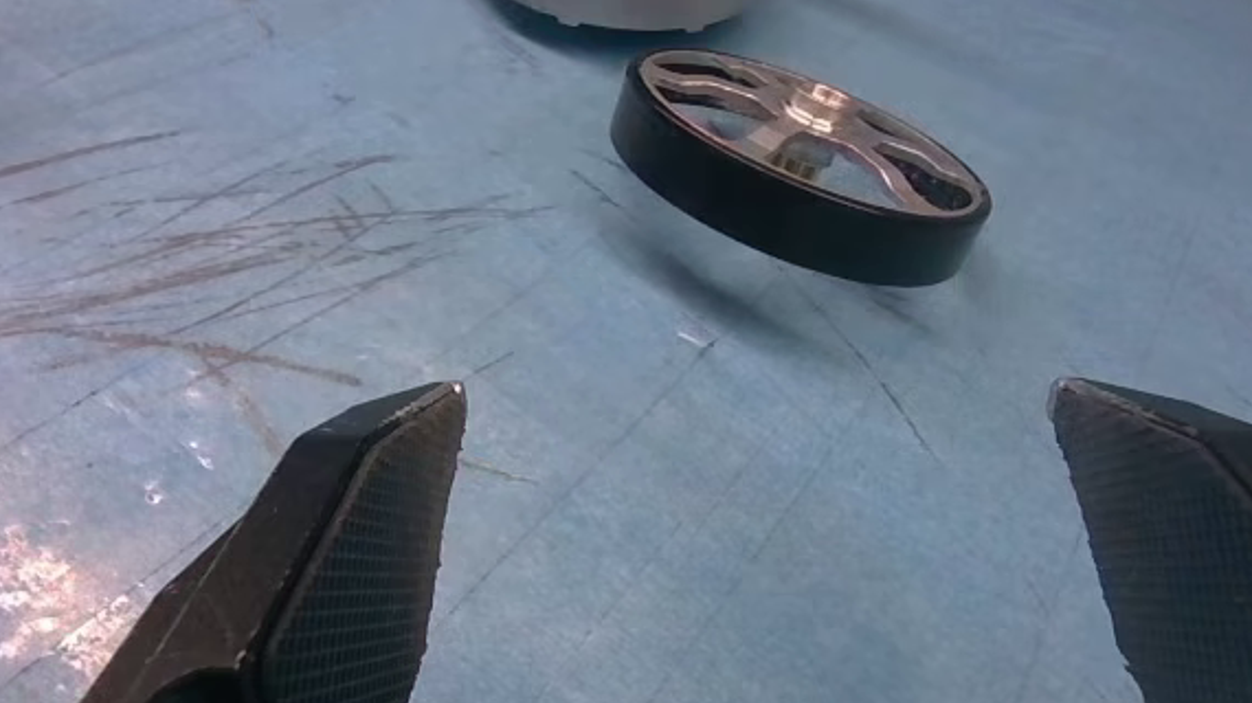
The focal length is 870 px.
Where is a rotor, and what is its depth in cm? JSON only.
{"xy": [800, 185], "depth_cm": 16.0}
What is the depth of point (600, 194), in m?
0.206
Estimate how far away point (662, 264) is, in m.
0.194
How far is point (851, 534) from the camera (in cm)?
15.5
